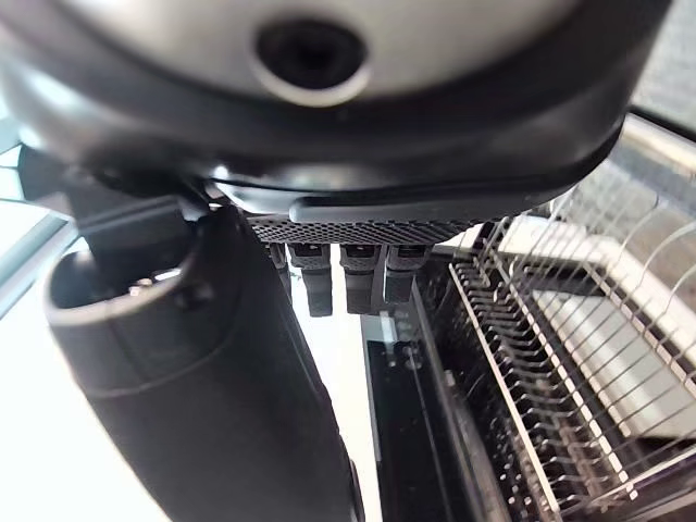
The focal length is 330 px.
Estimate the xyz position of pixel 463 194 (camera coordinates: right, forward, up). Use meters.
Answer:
(0.023, 0.066, 0.016)

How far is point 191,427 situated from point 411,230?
0.260 ft

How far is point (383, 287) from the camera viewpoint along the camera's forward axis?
0.537 ft

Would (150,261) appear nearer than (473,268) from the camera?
Yes

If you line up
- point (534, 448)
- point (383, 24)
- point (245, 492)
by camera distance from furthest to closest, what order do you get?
point (534, 448), point (245, 492), point (383, 24)

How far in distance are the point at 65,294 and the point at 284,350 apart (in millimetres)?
35

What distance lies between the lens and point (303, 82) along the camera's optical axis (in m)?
0.045

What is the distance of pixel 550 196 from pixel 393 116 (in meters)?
0.039

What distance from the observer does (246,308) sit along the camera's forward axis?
0.181ft

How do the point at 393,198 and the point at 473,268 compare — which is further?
the point at 473,268

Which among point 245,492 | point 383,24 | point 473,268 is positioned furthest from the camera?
point 473,268

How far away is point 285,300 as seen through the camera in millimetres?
64

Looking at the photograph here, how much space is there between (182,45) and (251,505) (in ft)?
0.244

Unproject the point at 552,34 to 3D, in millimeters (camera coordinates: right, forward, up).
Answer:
(26, 41, 30)

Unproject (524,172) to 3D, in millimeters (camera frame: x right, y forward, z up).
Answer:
(33, 61, 18)

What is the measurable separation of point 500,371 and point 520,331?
10.1 cm

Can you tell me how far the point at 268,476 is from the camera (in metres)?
0.061

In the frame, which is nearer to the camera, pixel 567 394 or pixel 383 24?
pixel 383 24

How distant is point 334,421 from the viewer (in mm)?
77

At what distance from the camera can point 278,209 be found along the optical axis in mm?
66

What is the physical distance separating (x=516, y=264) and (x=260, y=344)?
0.642 meters

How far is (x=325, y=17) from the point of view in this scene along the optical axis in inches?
1.58

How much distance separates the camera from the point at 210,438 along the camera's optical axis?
5.5cm
